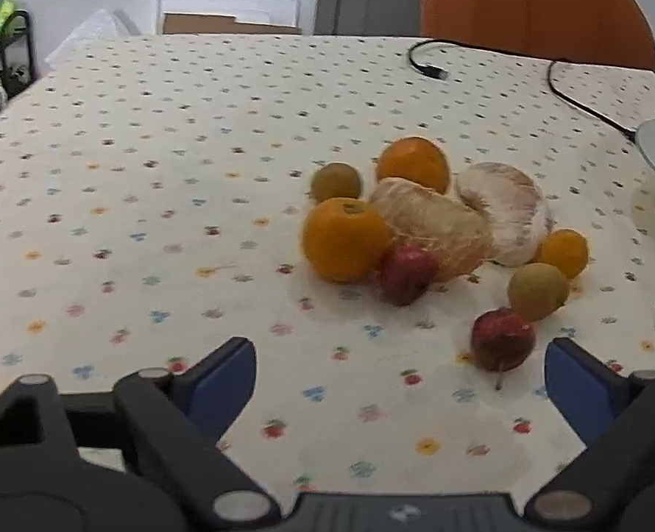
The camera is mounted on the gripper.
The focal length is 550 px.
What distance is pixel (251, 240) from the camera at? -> 26.8 cm.
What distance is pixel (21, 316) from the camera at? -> 21.1 cm.
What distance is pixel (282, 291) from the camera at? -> 24.0 cm.
